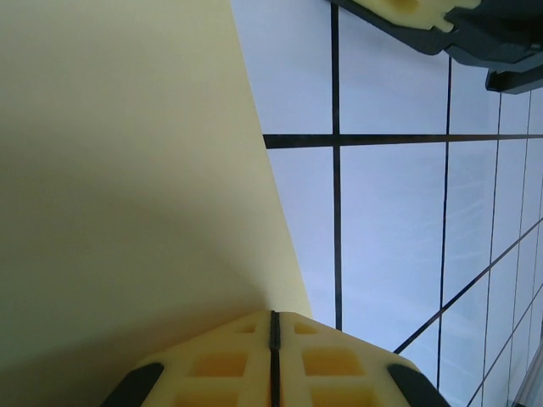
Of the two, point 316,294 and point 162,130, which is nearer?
point 162,130

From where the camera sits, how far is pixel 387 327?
149 millimetres

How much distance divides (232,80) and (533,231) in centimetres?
42.7

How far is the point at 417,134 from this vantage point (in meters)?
0.153

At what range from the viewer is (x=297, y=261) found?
103mm

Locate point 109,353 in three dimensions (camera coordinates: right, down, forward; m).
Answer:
(-0.031, 0.029, 0.064)

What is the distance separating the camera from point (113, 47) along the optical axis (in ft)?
0.207

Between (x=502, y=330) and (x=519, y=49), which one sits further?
(x=502, y=330)

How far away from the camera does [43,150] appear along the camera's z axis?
0.182 feet

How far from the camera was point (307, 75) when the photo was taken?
100 millimetres

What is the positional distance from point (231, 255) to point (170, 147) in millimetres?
31

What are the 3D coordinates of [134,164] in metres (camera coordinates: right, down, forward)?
(-0.026, -0.008, 0.065)

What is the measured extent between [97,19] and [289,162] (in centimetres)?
5.7

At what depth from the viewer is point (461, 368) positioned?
23.2 cm

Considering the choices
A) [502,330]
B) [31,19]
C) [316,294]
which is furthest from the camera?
[502,330]

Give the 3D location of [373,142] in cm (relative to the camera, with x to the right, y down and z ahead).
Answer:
(4.0, -2.4, 12.9)

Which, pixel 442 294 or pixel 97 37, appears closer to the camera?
pixel 97 37

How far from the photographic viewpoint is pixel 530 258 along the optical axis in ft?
1.233

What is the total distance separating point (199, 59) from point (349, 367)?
0.073 meters

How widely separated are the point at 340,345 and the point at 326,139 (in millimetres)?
65

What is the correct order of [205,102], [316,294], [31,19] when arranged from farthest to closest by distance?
[316,294], [205,102], [31,19]

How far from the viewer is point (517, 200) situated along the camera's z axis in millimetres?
307

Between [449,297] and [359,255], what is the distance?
0.111m
